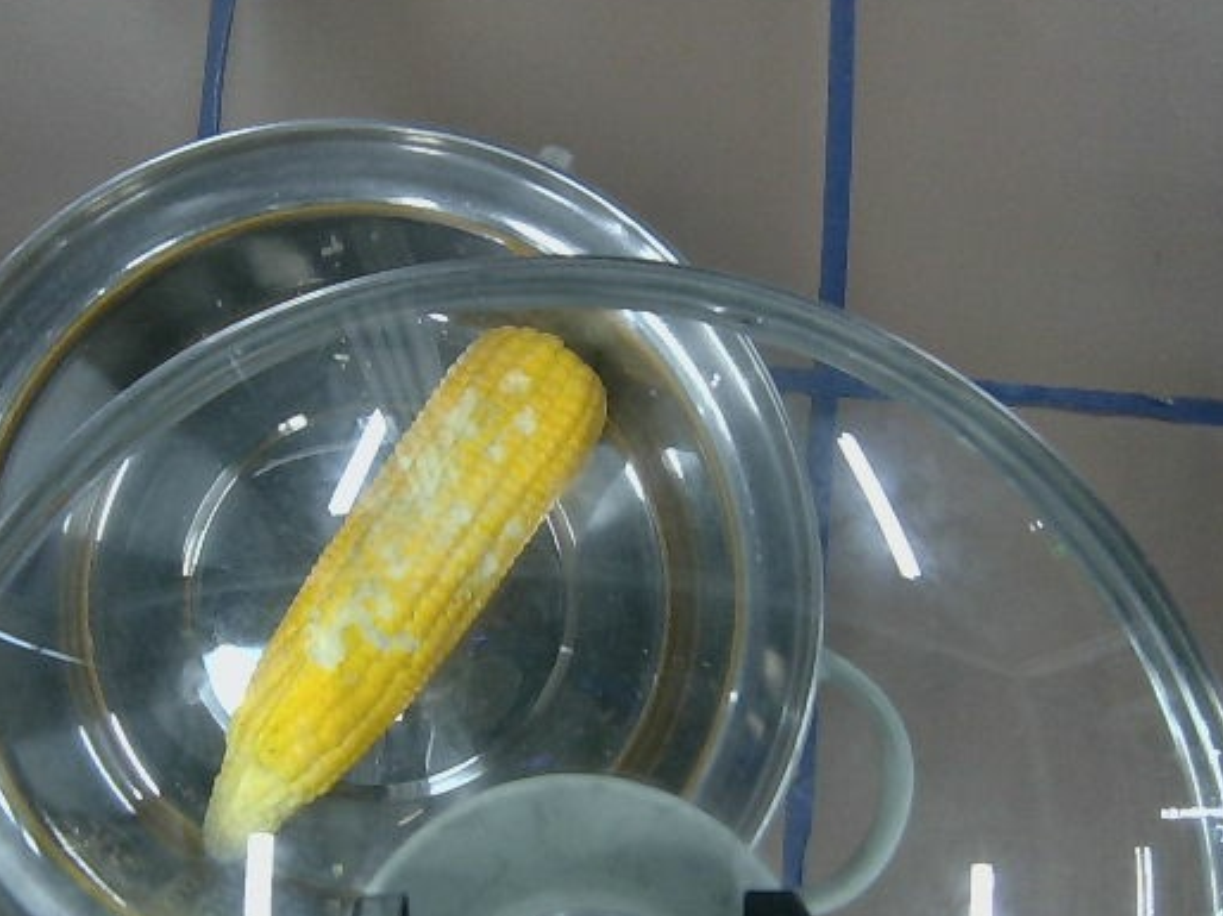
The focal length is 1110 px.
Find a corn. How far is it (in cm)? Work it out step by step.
Location: (408, 581)
Edges: (215, 855), (565, 345)
Apparent span = √((565 - 215)² + (855 - 345)²) = 619 px
Actual span ≈ 18.0 cm
Distance = focal length × actual span / apparent span = 1110 × 18.0 / 619 = 32.3 cm
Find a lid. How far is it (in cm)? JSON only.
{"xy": [1012, 772], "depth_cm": 41.4}
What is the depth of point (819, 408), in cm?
42.2
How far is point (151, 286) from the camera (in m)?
0.31
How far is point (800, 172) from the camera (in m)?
0.43
